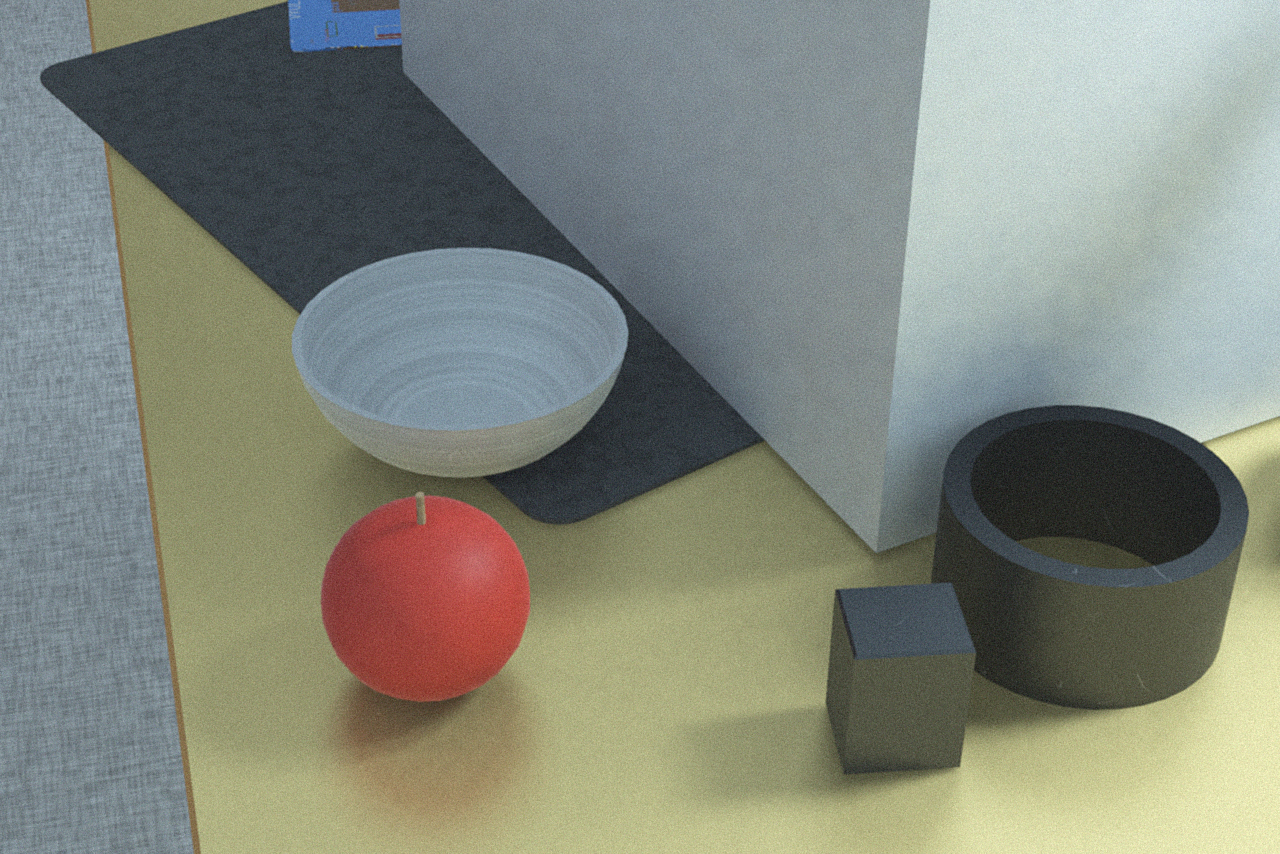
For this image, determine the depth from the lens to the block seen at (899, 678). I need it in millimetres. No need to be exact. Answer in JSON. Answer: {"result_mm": 594}
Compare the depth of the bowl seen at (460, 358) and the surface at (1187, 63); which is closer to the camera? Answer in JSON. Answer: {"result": "surface at (1187, 63)"}
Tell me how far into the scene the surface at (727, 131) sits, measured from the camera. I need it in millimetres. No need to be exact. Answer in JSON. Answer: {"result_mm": 711}
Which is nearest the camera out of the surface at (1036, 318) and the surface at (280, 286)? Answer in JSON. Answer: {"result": "surface at (1036, 318)"}
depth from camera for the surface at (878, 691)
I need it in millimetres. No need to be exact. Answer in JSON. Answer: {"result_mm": 596}
